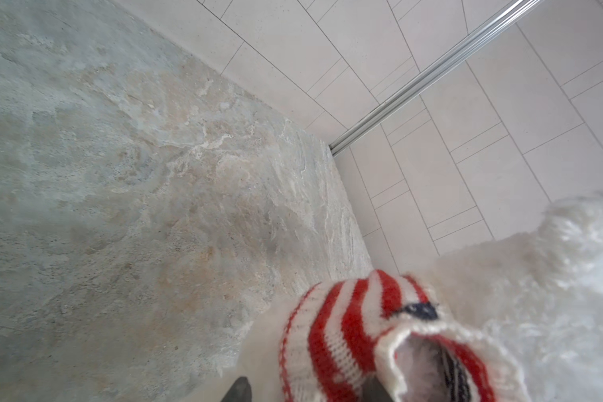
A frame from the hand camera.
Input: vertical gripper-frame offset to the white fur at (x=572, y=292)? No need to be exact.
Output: up: 3 cm
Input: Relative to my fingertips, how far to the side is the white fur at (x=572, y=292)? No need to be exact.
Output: right: 10 cm
